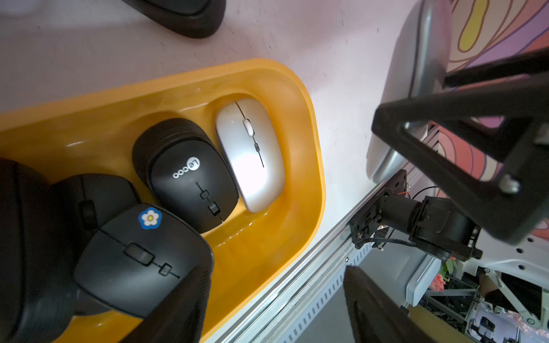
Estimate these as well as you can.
**Question:** Based on the photo, which is farther from the gripper's fingertips: the black mouse near (141, 253) or the silver mouse near (246, 135)?
(A) the black mouse
(B) the silver mouse
**Answer:** (B)

**Question:** Would translating the blue-and-white flower sticker in the image's +x direction increase its horizontal distance from the gripper?
(A) No
(B) Yes
**Answer:** (A)

**Question:** As seen in the frame, should the silver mouse near (246, 135) be carried up or down to reach the blue-and-white flower sticker?
(A) up
(B) down
**Answer:** (B)

